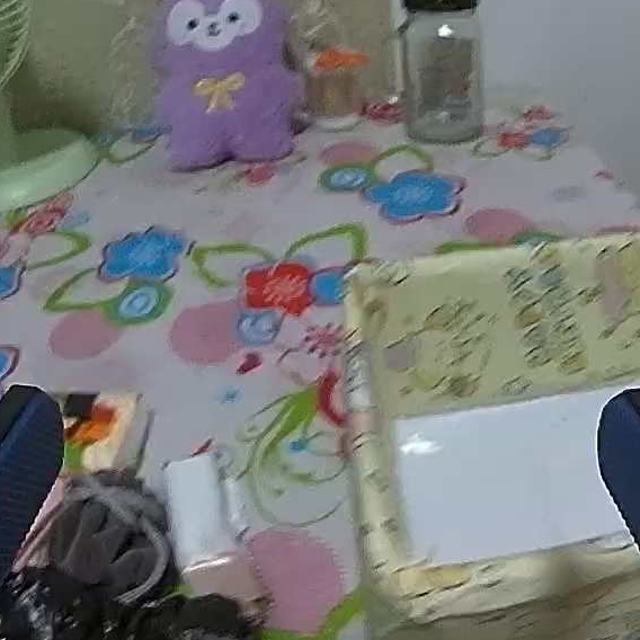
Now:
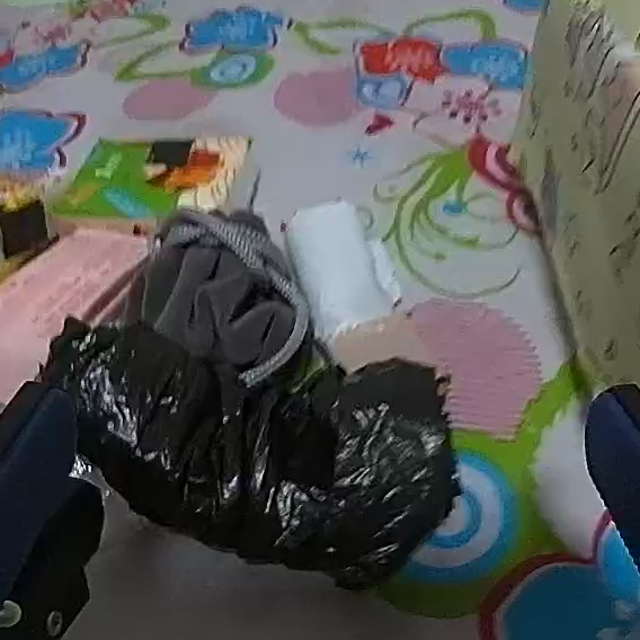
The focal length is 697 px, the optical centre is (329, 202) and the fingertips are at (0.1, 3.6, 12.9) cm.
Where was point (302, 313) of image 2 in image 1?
[162, 554]
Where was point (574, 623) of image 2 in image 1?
out of view
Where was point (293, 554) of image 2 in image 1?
out of view
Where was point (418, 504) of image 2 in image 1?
out of view
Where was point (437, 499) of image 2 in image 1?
out of view
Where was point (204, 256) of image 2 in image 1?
[95, 511]
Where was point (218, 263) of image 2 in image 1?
[105, 517]
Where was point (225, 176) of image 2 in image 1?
[118, 431]
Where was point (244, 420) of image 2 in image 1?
[120, 630]
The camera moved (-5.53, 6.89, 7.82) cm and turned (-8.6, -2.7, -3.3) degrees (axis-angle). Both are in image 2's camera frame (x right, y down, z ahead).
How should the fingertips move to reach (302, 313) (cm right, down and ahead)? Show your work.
Match in image 1: (162, 554)
Lens distortion: too large to triangulate
Depth by eye ≈ 19.9 cm
Right of the camera = (x - centre x) × depth / focal length = (302 - 329) × 19.9 / 697 = -0.8 cm
Down from the camera = (y - centre y) × depth / focal length = (313 - 202) × 19.9 / 697 = 3.2 cm
From the fingertips = (right, down, depth) - fingertips = (-0.8, 3.2, 19.9) - (0.1, 3.6, 12.9) = (-0.9, -0.4, 7.0) cm
Would closing now pinch that exact spot? no
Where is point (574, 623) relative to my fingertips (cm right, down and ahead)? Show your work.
Match in image 1: out of view, so can't triangulate
Depth by eye ≈ 13.9 cm
Right of the camera ≈ 5.9 cm
Down from the camera ≈ 10.2 cm
From the fingertips = (right, down, depth) - fingertips = (5.9, 10.2, 13.9) - (0.1, 3.6, 12.9) = (5.8, 6.6, 1.0) cm
Would closing now pinch that exact spot? no
